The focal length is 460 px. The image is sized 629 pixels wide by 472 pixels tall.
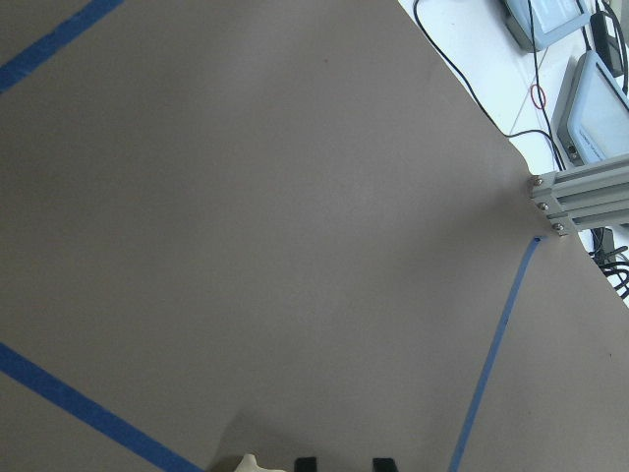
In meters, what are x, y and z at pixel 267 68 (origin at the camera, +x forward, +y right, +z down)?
(0.325, -0.034, -0.121)

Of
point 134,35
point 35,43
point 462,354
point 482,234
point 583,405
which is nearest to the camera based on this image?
point 35,43

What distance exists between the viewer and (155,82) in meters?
0.278

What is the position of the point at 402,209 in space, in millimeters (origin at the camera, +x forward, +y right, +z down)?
(379, 73, -24)

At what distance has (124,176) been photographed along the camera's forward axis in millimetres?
260

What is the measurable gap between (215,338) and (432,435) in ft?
0.651

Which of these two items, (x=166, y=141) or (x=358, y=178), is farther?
(x=358, y=178)

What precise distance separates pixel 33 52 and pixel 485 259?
0.381 meters

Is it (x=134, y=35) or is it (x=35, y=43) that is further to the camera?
(x=134, y=35)

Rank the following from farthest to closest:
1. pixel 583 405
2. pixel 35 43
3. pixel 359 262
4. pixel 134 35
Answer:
pixel 583 405 > pixel 359 262 > pixel 134 35 > pixel 35 43

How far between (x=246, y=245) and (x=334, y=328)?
8.8cm

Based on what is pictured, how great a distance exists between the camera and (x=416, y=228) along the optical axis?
0.385 meters

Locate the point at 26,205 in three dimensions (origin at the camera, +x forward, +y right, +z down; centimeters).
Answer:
(23.1, -14.6, -1.7)

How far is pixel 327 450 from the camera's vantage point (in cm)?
30.5

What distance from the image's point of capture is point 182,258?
271mm

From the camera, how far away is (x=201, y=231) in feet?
0.919

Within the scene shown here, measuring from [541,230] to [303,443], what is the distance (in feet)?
1.133

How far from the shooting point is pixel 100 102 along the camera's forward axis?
25.8cm

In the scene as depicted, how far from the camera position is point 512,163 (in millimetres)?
475

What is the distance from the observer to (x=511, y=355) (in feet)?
1.414

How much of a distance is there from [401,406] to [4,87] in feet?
1.064

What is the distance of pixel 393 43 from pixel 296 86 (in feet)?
0.400

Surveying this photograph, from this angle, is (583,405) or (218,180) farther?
(583,405)
